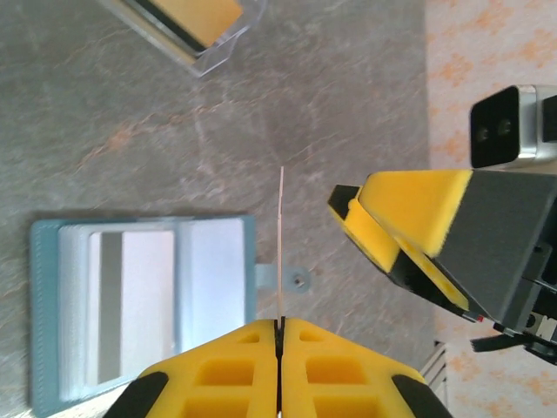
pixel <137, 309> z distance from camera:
213 mm.
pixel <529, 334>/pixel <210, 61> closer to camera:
Pixel <529, 334>.
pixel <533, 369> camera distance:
579 mm.
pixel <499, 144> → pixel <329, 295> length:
246 mm.
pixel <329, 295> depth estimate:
385 mm.
